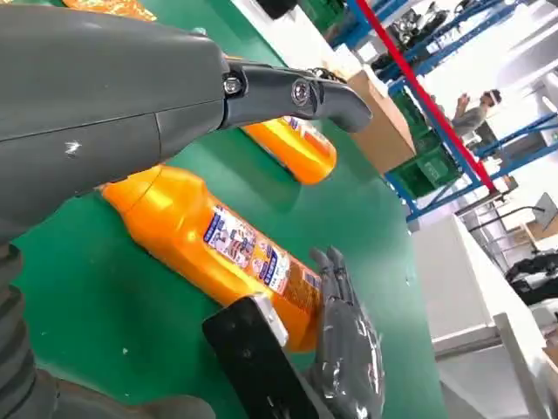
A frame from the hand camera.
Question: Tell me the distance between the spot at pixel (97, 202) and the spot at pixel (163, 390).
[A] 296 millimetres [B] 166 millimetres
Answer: [B] 166 millimetres

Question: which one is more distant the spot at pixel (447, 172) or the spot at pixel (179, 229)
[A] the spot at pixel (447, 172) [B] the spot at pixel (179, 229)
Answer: [A] the spot at pixel (447, 172)

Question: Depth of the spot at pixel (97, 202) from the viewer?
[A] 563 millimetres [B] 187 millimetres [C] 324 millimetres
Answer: [C] 324 millimetres

